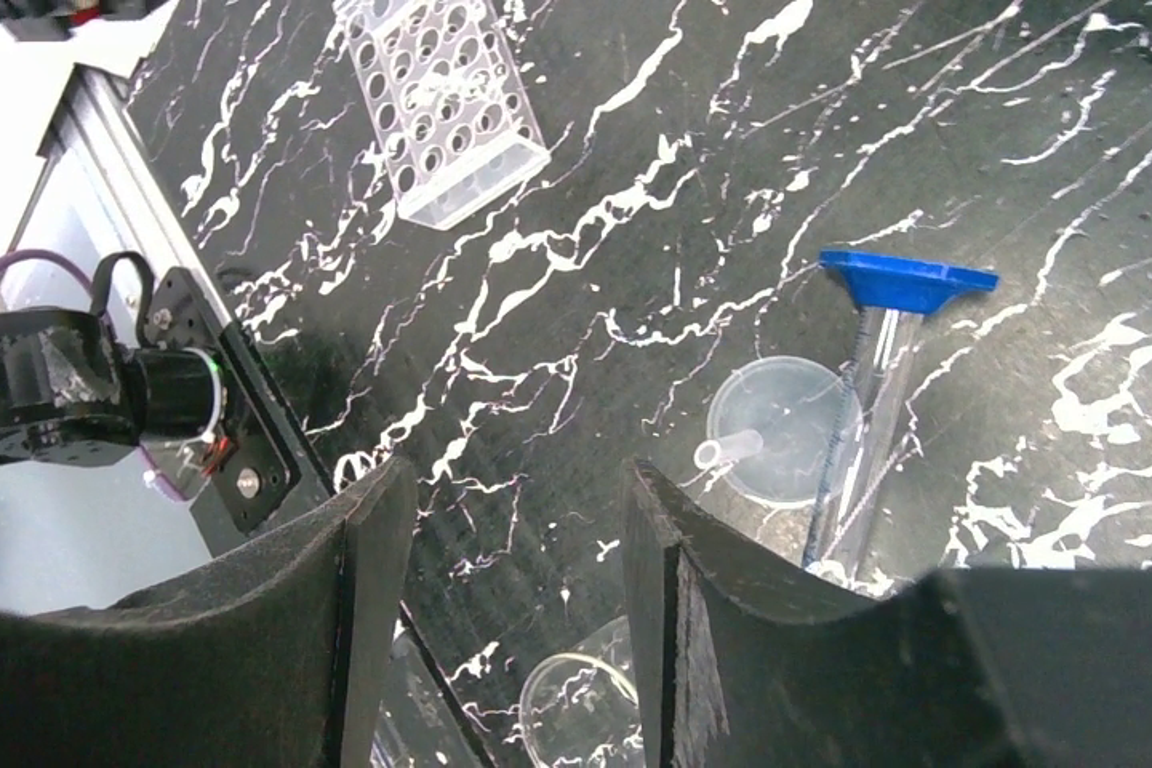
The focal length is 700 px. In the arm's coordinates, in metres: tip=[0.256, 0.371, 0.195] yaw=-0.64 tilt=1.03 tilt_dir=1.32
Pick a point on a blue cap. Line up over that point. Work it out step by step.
Blue cap: pixel (893, 284)
Going straight down, the gripper lands at: (741, 445)
Gap right in the image ~ 0.064 m
Gap up in the image ~ 0.056 m
Image right, in the arm's axes = (cos(yaw), sin(yaw)) = (cos(-0.64), sin(-0.64)) = (0.802, -0.597)
Image up, in the arm's axes = (-sin(yaw), cos(yaw)) = (0.597, 0.802)
Move = gap right * image right + gap up * image up = 0.064 * (0.802, -0.597) + 0.056 * (0.597, 0.802) = (0.085, 0.007) m
New position = tip + move = (0.256, 0.371) + (0.085, 0.007) = (0.341, 0.378) m
Distance to move = sqrt(0.085**2 + 0.007**2) = 0.085 m
Lined up already (within 0.02 m)? 0.085 >= 0.02, so no
